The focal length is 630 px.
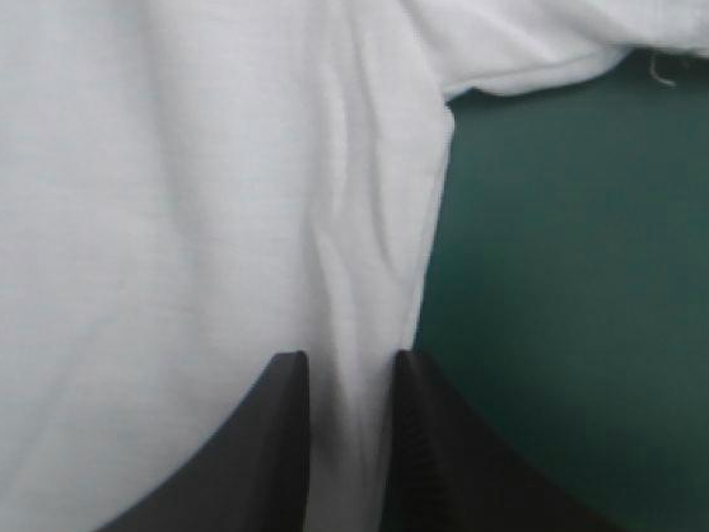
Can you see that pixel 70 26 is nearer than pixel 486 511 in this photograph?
No

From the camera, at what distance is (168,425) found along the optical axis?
0.132m

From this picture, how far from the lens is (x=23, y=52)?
0.139m

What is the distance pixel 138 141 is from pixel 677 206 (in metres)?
0.112

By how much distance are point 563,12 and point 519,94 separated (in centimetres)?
1.8

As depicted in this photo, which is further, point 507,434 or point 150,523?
point 507,434

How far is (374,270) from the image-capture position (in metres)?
0.126

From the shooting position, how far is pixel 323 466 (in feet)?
0.415

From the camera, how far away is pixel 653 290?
0.122 m

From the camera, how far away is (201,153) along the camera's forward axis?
0.133 metres

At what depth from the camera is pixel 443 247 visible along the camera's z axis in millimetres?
127

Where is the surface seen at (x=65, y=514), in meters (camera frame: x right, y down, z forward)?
(-0.059, 0.051, 0.132)

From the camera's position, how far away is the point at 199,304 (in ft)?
0.437

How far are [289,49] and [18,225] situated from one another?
2.80 inches

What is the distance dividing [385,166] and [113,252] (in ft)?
0.204

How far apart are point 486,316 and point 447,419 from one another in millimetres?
37

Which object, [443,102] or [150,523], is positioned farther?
[443,102]

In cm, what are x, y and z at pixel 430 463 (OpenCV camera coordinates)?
(1.0, 2.6, 8.6)

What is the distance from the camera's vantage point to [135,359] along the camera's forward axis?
0.440ft

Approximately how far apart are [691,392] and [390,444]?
5.7cm

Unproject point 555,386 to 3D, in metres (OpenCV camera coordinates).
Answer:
(0.039, 0.023, 0.124)
